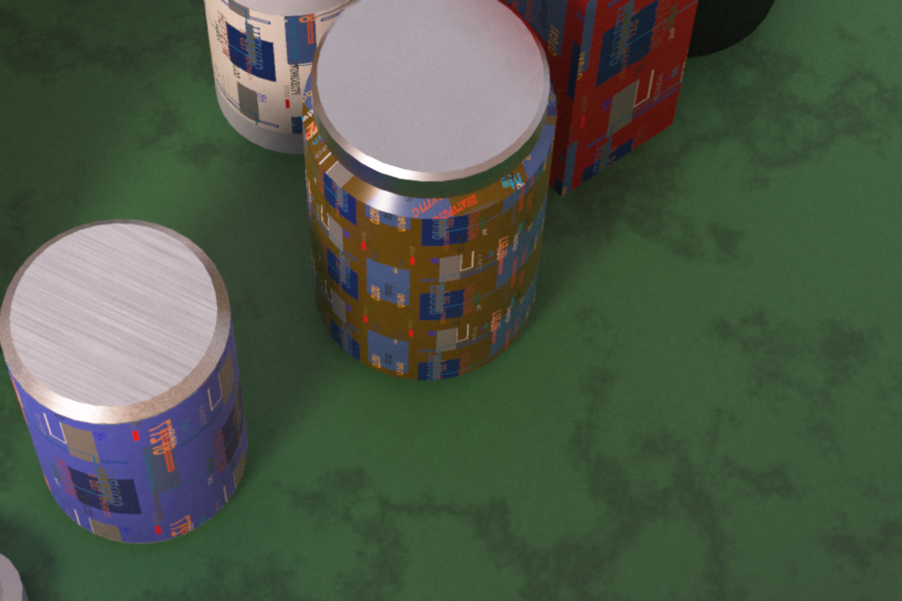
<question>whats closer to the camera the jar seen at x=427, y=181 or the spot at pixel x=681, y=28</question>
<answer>The jar seen at x=427, y=181.</answer>
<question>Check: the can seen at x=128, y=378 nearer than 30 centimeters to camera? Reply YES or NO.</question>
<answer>NO.</answer>
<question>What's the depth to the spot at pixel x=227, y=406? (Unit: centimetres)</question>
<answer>76 centimeters.</answer>
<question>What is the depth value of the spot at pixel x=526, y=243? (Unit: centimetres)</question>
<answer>78 centimeters.</answer>
